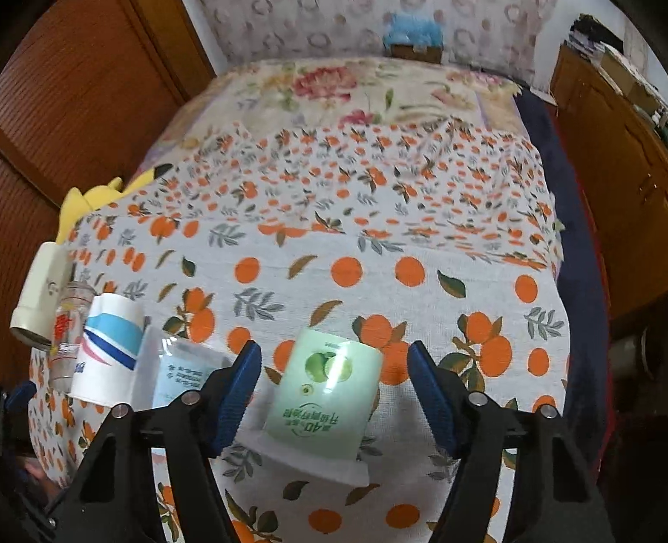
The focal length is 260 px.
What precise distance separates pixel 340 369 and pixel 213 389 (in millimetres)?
53

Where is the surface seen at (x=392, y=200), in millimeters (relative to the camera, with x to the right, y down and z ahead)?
(112, -138, 484)

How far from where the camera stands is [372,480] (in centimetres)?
11.9

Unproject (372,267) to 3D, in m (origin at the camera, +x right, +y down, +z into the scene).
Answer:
(0.026, -0.003, 0.175)

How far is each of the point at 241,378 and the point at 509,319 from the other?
0.16m

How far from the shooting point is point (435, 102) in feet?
2.18

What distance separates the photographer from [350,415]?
95mm

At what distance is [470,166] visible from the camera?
53.3cm

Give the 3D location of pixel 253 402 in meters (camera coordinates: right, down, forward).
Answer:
(-0.052, 0.084, 0.149)

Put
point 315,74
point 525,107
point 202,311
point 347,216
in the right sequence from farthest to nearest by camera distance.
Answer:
point 315,74
point 525,107
point 347,216
point 202,311

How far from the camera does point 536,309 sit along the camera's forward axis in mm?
144

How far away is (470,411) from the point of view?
0.07m

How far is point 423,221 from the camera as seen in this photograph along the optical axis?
1.440 feet

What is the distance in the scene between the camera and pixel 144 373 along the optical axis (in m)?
0.11

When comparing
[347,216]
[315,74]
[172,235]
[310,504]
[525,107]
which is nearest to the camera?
[310,504]

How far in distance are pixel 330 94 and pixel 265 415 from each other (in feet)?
3.02

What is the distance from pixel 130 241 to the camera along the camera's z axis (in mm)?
230

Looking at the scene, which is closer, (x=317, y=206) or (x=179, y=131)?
(x=317, y=206)

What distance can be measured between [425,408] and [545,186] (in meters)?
0.71

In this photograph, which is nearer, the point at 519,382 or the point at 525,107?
the point at 519,382

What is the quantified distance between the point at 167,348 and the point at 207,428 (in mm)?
76

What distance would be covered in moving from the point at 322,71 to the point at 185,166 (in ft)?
2.22
